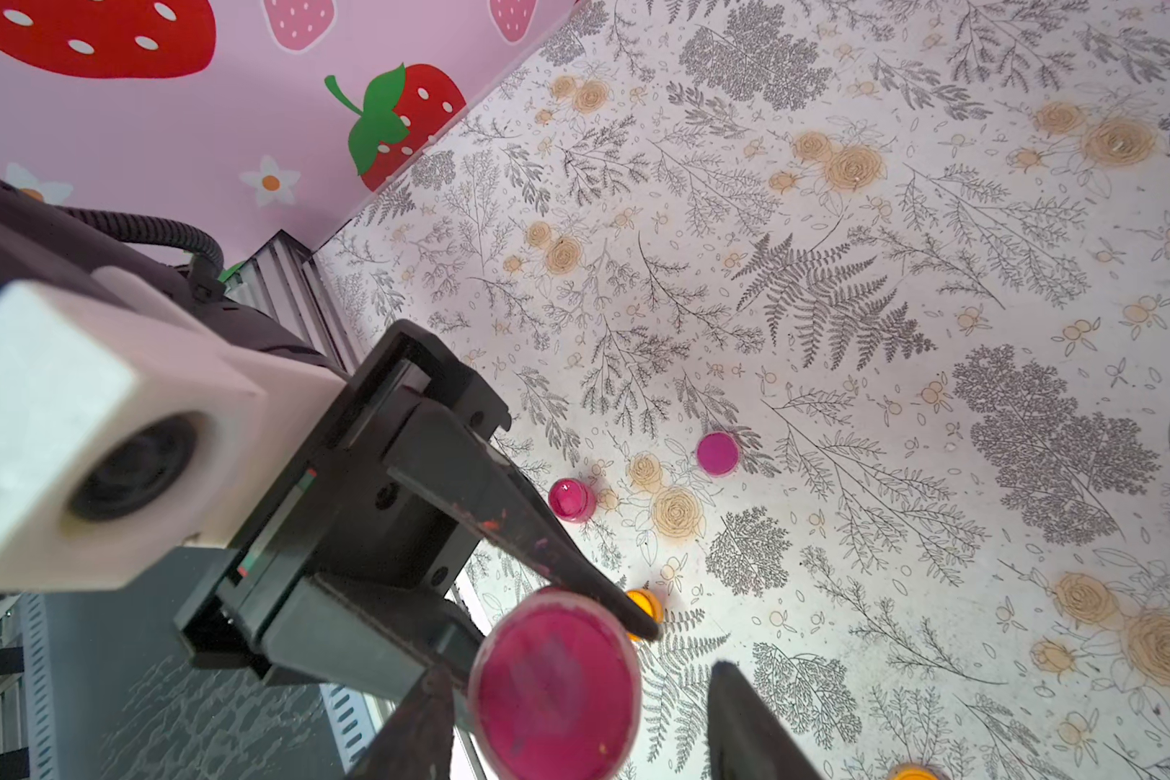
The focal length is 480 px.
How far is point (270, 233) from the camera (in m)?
0.628
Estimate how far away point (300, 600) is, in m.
0.114
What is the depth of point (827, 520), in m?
0.350
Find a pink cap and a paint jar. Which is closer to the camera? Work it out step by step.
Pink cap: pixel (721, 450), depth ≈ 37.6 cm
Paint jar: pixel (557, 672), depth ≈ 8.9 cm
Compare the depths: 8.9 < 37.6
Closer: paint jar
